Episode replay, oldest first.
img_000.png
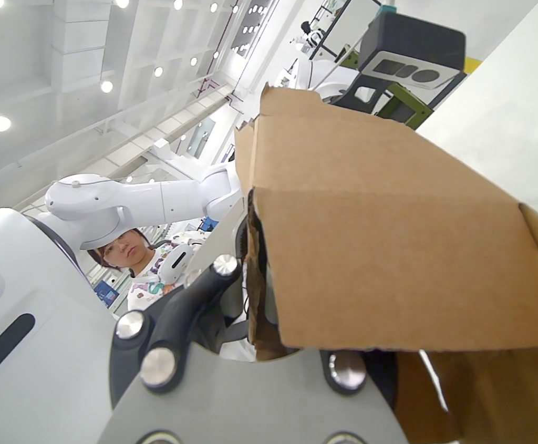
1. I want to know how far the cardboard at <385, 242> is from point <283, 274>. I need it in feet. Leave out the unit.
0.1
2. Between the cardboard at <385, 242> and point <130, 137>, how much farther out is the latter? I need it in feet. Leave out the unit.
16.8
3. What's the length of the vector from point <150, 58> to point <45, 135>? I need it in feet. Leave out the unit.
7.9
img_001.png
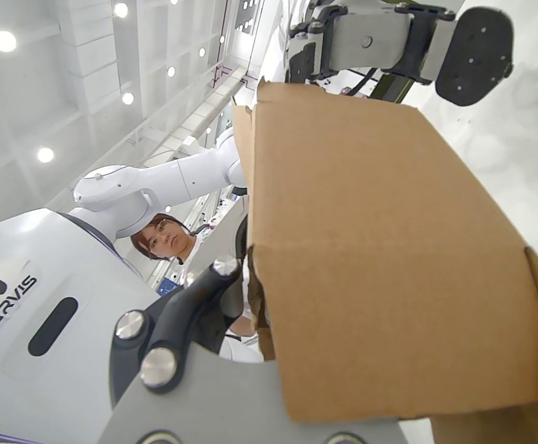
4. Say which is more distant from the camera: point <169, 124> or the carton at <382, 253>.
point <169, 124>
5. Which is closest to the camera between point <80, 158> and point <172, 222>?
point <172, 222>
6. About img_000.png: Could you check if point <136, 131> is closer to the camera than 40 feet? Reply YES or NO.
YES
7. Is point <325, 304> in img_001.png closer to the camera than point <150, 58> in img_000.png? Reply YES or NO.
YES
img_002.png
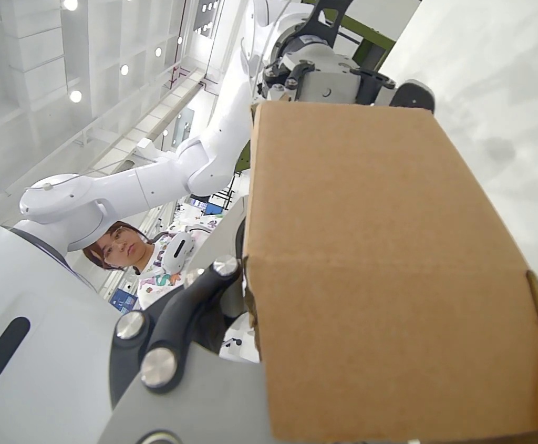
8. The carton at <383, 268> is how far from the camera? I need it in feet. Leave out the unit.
0.2
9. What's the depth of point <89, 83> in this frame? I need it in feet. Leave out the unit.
13.7
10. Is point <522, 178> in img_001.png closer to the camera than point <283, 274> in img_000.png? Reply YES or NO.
NO
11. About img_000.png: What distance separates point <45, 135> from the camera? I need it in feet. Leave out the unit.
12.8
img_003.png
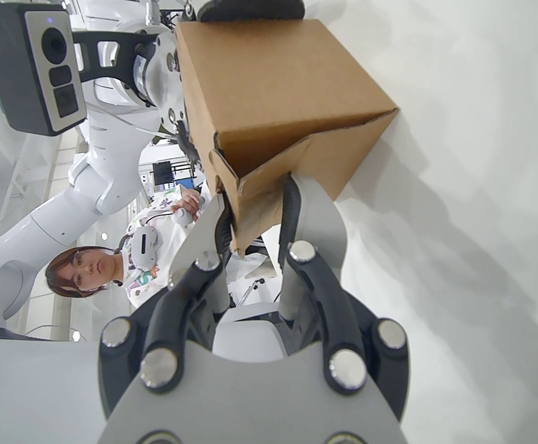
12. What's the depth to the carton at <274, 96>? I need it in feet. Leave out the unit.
0.3
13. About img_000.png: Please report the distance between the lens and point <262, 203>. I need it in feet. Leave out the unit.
0.3
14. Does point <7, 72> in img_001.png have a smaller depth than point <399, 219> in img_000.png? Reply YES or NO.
NO
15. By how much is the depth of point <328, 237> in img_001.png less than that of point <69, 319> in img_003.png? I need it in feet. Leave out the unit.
13.3
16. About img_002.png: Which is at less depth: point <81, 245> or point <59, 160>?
point <81, 245>
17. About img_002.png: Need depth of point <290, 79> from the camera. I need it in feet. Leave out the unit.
0.6
